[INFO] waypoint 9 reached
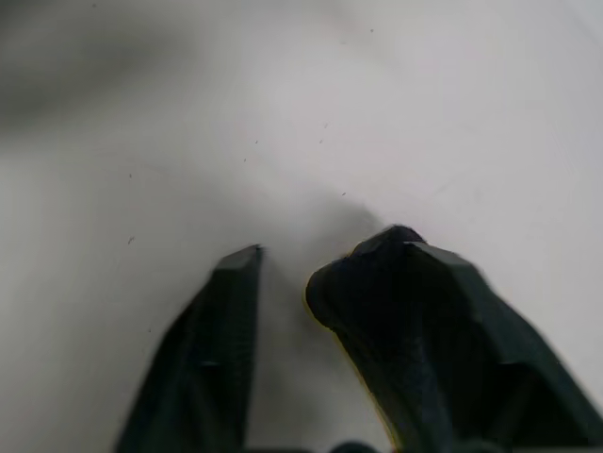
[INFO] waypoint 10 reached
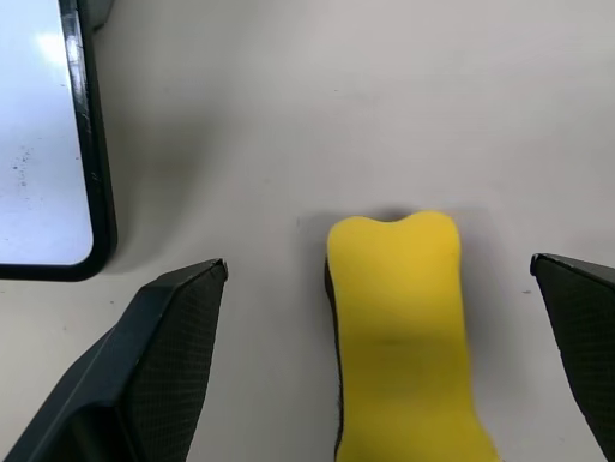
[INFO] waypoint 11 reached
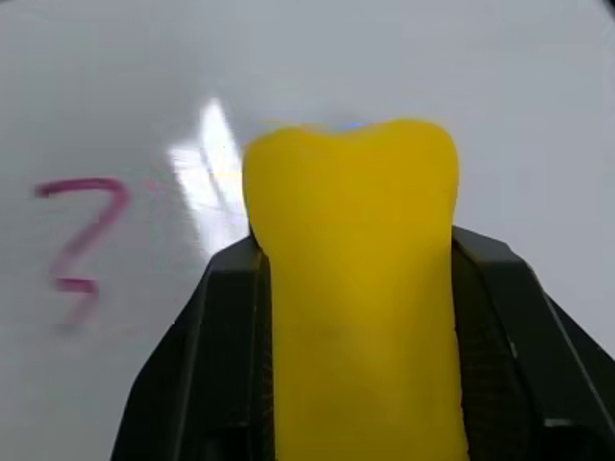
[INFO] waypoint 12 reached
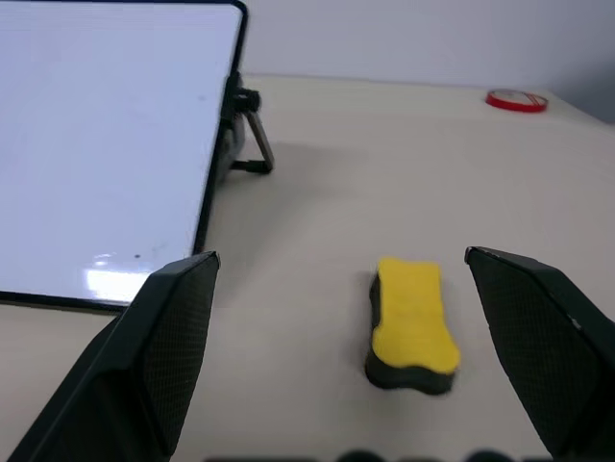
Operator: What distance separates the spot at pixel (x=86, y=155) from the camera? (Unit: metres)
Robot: 0.213 m.
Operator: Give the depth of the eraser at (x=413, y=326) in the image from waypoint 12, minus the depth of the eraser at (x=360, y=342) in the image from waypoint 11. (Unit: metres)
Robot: 0.087 m.
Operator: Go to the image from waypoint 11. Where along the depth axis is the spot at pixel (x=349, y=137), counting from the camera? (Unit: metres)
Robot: 0.094 m.
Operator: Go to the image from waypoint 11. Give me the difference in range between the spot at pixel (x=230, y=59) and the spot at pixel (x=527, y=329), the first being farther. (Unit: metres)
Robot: 0.055 m.
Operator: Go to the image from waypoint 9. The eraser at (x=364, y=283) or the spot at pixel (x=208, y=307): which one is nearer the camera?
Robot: The spot at pixel (x=208, y=307).
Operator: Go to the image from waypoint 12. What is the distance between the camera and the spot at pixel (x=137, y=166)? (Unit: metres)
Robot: 0.210 m.
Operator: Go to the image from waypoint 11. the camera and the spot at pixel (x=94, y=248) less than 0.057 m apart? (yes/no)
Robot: No.
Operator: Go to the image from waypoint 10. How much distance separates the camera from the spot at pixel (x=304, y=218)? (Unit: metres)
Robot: 0.141 m.
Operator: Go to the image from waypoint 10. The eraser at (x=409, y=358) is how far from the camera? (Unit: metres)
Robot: 0.109 m.
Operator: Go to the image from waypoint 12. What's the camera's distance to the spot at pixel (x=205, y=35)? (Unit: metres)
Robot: 0.239 m.
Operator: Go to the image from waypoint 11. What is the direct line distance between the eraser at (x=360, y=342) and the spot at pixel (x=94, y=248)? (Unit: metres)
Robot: 0.056 m.
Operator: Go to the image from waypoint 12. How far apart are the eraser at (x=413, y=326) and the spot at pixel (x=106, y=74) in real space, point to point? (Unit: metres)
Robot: 0.229 m.
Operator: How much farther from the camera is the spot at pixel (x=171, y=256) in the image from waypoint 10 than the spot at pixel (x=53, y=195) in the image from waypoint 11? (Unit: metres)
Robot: 0.024 m.
